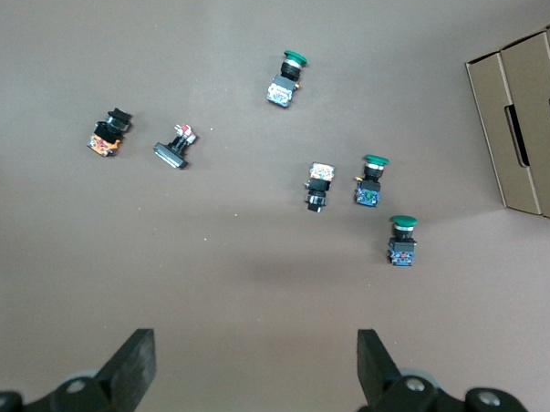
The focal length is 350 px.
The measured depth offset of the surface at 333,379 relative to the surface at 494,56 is seventeen centimetres.
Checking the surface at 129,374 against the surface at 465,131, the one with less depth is the surface at 129,374.
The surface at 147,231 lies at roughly sixty centimetres from the camera.
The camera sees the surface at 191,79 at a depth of fifty-five centimetres.
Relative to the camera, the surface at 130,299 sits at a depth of sixty-two centimetres.
